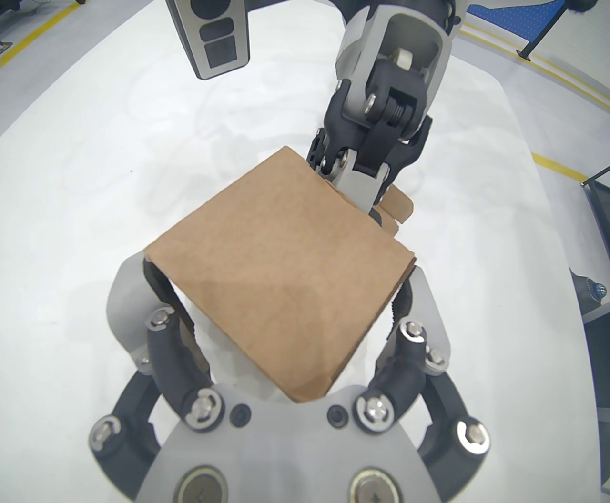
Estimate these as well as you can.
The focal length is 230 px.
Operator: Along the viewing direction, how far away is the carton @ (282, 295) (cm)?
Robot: Approximately 8.4 centimetres.
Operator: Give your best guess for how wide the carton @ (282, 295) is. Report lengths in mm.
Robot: 82 millimetres wide.
